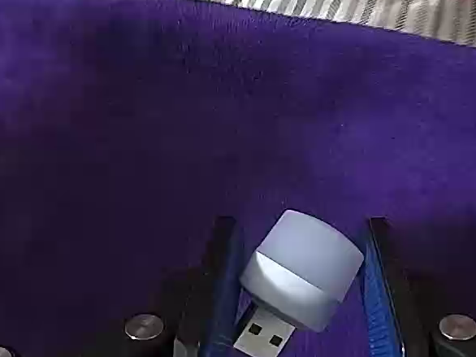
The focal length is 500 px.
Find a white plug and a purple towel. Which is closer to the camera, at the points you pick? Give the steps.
White plug: at (301, 268), depth ≈ 10.2 cm
Purple towel: at (94, 128), depth ≈ 20.1 cm
Comparison: 10.2 < 20.1
Answer: white plug
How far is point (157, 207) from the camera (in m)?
0.18
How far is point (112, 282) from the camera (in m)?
0.16
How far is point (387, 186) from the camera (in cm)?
16.9
